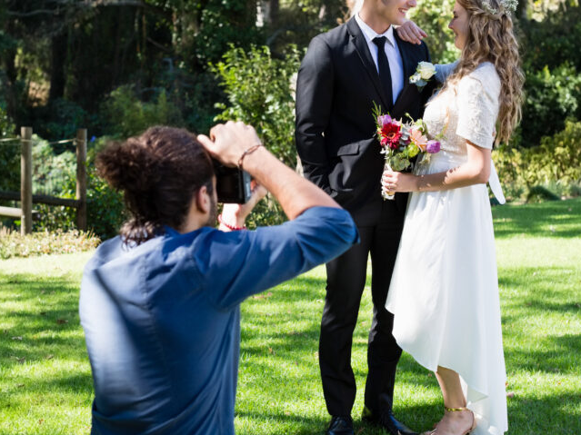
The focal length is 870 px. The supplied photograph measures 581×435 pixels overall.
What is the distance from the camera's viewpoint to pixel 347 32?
405 centimetres

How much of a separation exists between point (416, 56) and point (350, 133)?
538 millimetres

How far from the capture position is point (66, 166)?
16.4 m

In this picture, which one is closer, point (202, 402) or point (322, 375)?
point (202, 402)

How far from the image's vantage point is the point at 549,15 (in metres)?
25.0

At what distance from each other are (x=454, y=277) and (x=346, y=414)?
0.84 m

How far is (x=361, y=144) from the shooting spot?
4000 mm

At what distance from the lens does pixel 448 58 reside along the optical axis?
19.3 metres

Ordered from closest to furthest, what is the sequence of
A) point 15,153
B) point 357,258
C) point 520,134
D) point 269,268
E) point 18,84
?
1. point 269,268
2. point 357,258
3. point 15,153
4. point 520,134
5. point 18,84

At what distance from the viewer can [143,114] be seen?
790 inches

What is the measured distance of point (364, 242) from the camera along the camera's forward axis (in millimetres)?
4052

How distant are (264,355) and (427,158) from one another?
2069 mm

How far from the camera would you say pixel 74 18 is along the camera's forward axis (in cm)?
2287

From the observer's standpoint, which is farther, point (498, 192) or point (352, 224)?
point (498, 192)

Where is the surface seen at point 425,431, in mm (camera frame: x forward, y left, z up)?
(4242, -656, -1039)

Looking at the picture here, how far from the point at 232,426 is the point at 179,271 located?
0.57m

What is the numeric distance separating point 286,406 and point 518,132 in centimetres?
1523

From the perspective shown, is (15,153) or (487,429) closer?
(487,429)

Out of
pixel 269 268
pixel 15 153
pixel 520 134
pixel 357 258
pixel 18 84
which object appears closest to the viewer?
pixel 269 268

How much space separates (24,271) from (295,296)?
2.90 meters

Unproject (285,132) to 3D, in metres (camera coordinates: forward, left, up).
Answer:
(12.27, 0.06, 1.20)

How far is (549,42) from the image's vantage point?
76.3 ft

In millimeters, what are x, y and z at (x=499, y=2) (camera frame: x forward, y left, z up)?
(3744, -894, 921)
